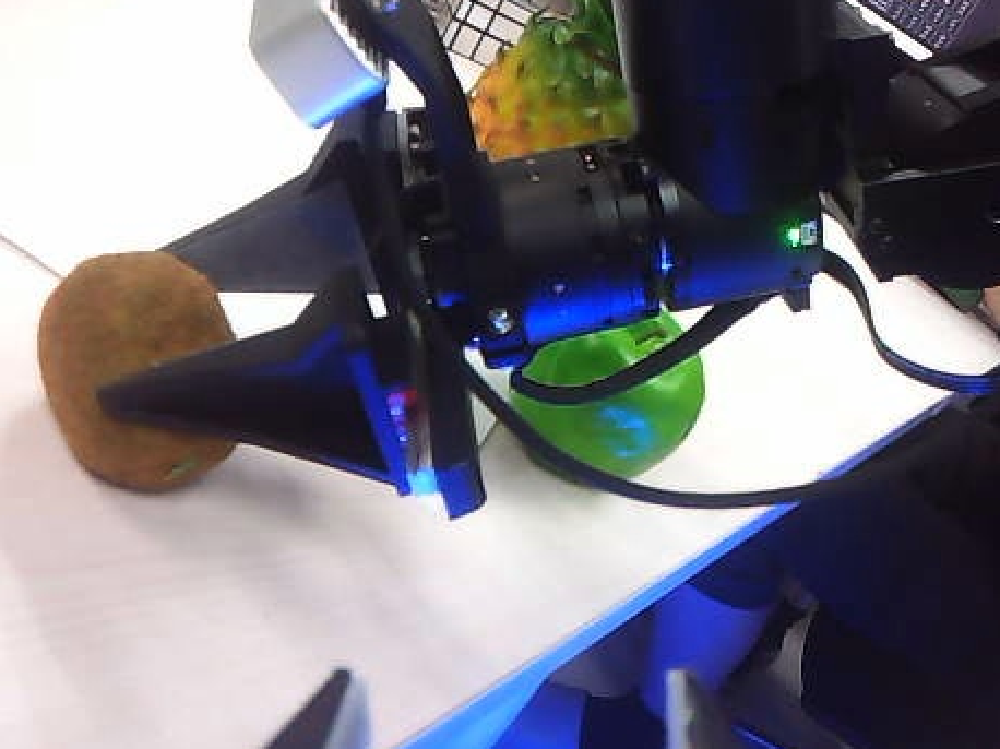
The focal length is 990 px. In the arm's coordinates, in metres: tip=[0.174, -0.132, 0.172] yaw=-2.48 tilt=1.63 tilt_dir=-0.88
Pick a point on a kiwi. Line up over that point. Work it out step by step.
Kiwi: pixel (127, 311)
Spot straight below the gripper: below the image
Gap right in the image ≈ -0.094 m
Gap up in the image ≈ 0.185 m
Image right, in the arm's axes = (cos(yaw), sin(yaw)) = (cos(-2.48), sin(-2.48)) = (-0.789, -0.614)
Image up, in the arm's axes = (-sin(yaw), cos(yaw)) = (0.614, -0.789)
Move = gap right × image right + gap up × image up = -0.094 × (-0.789, -0.614) + 0.185 × (0.614, -0.789) = (0.188, -0.088) m
New position = tip + move = (0.174, -0.132) + (0.188, -0.088) = (0.362, -0.220) m
Length of the move = √(0.188² + (-0.088)²) = 0.208 m
Lined up before moving (within 0.02 m)? 0.208 ≥ 0.02, so no
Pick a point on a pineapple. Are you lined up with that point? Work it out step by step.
Pineapple: pixel (551, 92)
Spot straight below the gripper: below the image
Gap right in the image ≈ 0.000 m
Gap up in the image ≈ 0.415 m
Image right, in the arm's axes = (cos(yaw), sin(yaw)) = (cos(-2.48), sin(-2.48)) = (-0.789, -0.614)
Image up, in the arm's axes = (-sin(yaw), cos(yaw)) = (0.614, -0.789)
Move = gap right × image right + gap up × image up = 0.000 × (-0.789, -0.614) + 0.415 × (0.614, -0.789) = (0.255, -0.327) m
New position = tip + move = (0.174, -0.132) + (0.255, -0.327) = (0.429, -0.459) m
Length of the move = √(0.255² + (-0.327)²) = 0.415 m
Lined up (within 0.02 m)? 0.415 ≥ 0.02, so no
